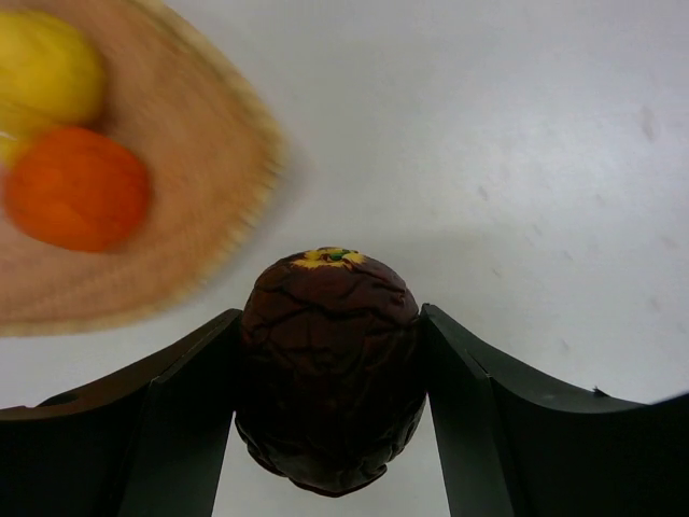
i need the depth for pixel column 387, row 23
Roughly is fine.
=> 21 centimetres
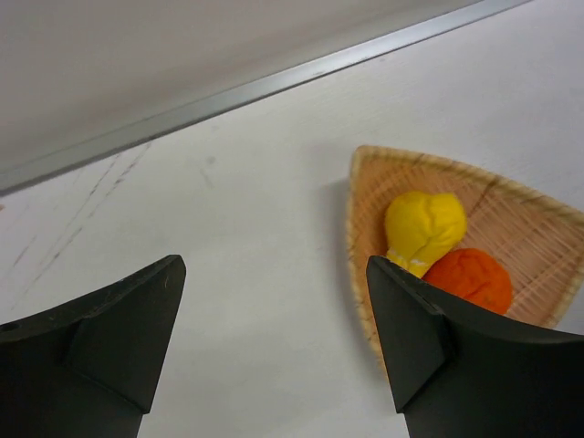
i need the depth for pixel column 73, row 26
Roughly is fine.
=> 25 centimetres
